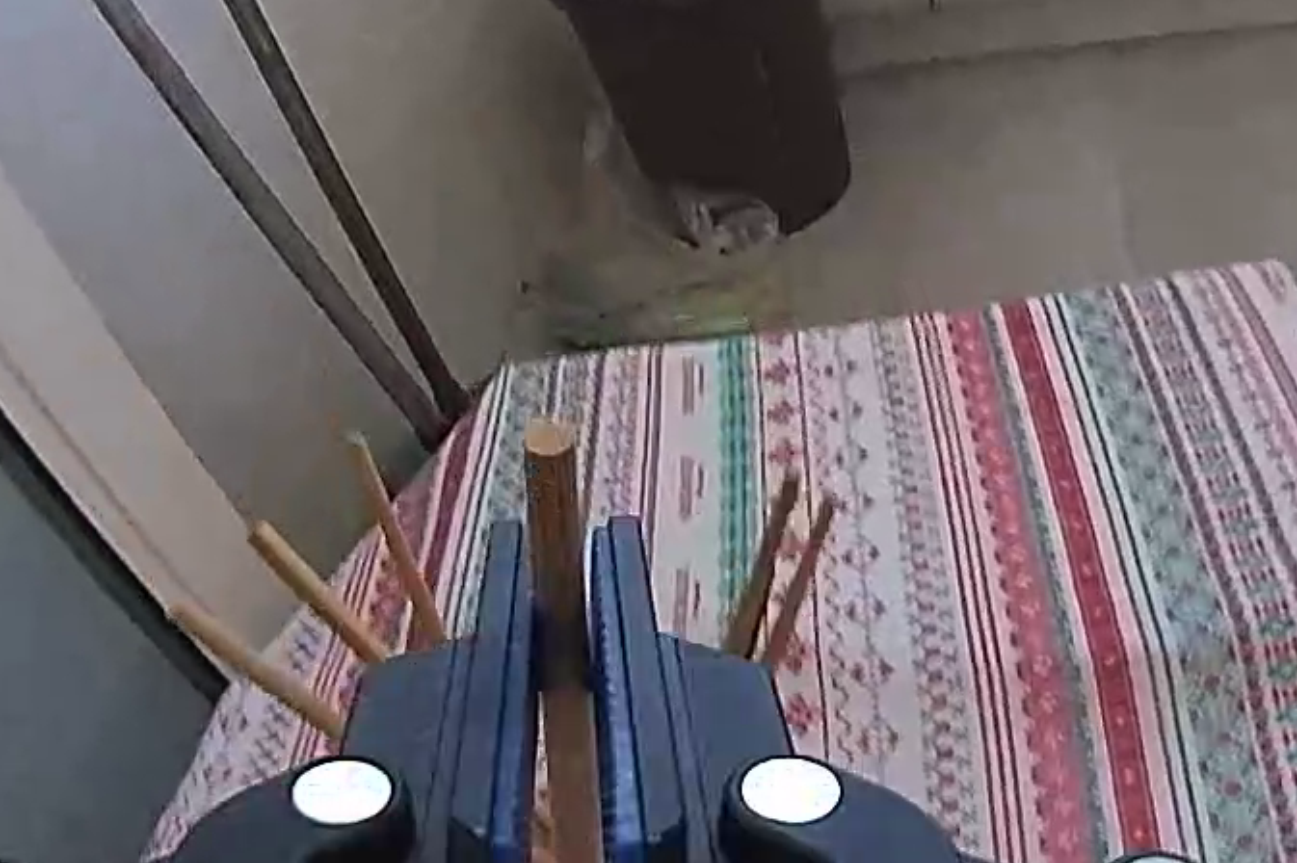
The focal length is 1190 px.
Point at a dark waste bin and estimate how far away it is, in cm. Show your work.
Position in the image: (708, 54)
Opposite edges: (599, 79), (830, 44)
Size in the image = √((830 - 599)² + (79 - 44)²) = 234 px
Actual size ≈ 21.5 cm
Depth = focal length · actual size / size in the image = 1190 · 21.5 / 234 = 109.3 cm
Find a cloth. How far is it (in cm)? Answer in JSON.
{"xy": [1138, 576], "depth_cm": 42.8}
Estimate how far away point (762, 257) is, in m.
1.06
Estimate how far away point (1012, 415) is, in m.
0.53
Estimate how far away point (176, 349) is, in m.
0.73
